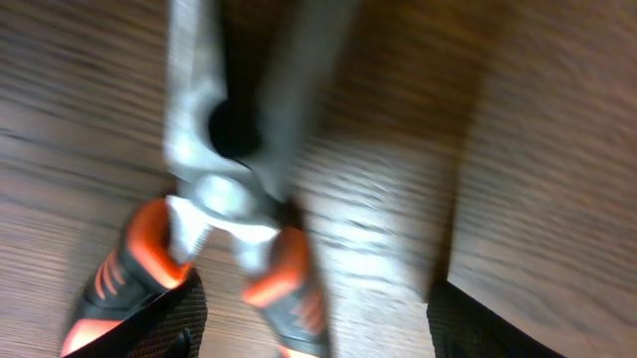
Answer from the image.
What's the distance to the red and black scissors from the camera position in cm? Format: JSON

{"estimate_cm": 6.5}

